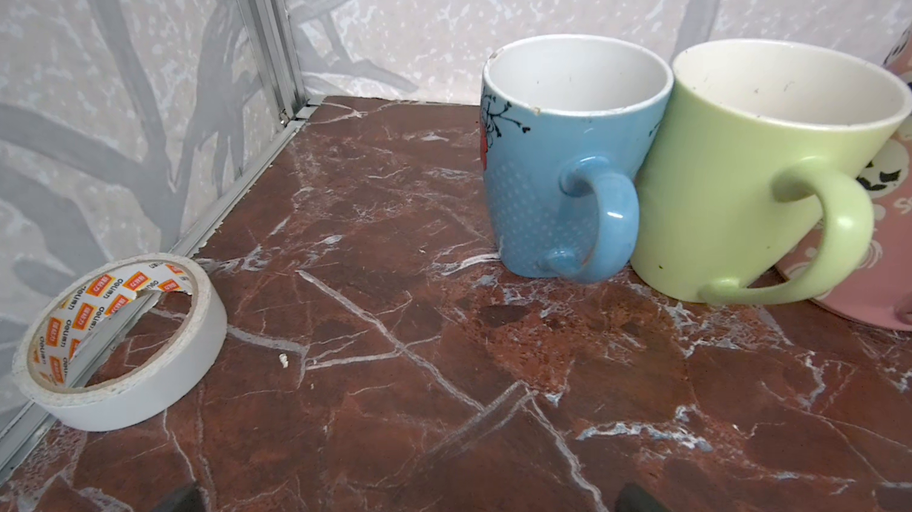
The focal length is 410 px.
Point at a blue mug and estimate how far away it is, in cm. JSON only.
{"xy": [575, 94], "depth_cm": 21.8}
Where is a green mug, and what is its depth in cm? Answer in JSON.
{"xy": [728, 175], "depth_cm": 16.6}
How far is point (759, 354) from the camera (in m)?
0.20
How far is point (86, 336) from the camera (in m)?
0.23
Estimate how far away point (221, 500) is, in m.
0.17
